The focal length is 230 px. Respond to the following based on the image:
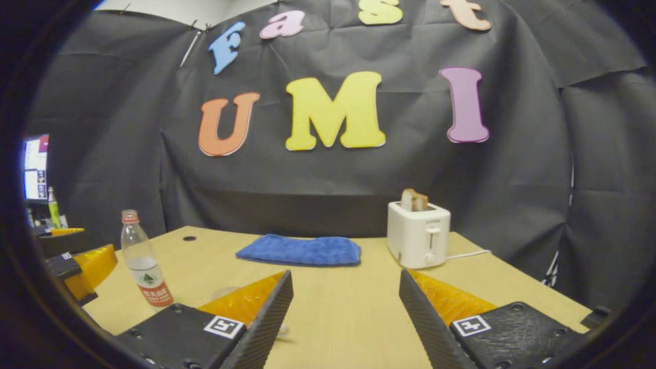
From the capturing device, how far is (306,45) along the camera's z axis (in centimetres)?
76.6

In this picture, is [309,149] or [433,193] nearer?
[433,193]

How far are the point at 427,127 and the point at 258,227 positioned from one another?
742mm

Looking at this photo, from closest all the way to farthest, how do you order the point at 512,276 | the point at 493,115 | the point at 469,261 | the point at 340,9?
1. the point at 512,276
2. the point at 469,261
3. the point at 493,115
4. the point at 340,9

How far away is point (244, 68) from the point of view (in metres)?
0.856

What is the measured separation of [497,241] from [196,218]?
1.261m

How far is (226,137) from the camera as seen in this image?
2.801ft

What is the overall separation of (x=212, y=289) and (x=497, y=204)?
868mm

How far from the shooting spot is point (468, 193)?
0.625 metres

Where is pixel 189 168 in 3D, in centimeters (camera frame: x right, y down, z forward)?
(-64.3, -7.6, 87.2)

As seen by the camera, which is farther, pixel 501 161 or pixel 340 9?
pixel 340 9

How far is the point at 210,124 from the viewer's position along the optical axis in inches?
34.63

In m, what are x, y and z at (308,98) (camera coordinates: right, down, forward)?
(-0.079, -0.358, 0.761)

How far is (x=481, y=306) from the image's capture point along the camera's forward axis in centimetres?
7.6

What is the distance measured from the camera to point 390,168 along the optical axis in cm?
68.6

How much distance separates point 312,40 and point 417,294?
1030 millimetres

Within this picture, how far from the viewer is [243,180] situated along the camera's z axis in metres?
0.819

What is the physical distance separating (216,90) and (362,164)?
0.827m

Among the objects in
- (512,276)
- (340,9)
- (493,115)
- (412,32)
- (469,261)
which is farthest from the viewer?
(340,9)

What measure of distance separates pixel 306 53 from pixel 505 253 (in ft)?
3.847

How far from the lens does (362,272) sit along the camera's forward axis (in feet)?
1.678

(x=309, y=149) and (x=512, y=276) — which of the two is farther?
(x=309, y=149)

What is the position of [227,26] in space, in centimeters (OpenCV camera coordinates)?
(-68.0, -111.0, 92.7)
